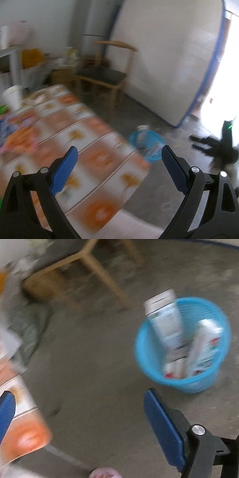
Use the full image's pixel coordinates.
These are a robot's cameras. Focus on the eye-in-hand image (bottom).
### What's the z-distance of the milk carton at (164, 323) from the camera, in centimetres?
51.2 centimetres

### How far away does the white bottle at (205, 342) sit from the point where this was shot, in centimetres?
42.3 centimetres

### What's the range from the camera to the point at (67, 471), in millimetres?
672 millimetres

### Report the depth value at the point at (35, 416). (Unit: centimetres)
25.4 centimetres

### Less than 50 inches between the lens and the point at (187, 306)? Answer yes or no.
Yes

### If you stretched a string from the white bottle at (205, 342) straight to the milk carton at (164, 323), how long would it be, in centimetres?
13.7 centimetres

